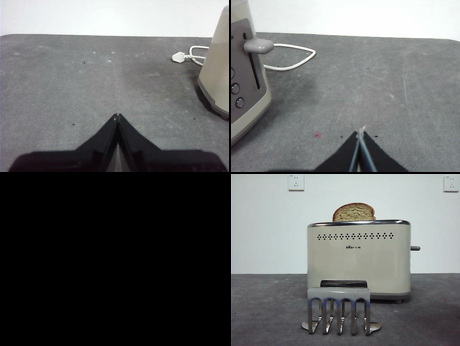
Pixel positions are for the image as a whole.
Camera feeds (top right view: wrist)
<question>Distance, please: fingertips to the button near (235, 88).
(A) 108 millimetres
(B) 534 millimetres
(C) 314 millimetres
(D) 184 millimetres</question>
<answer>(D)</answer>
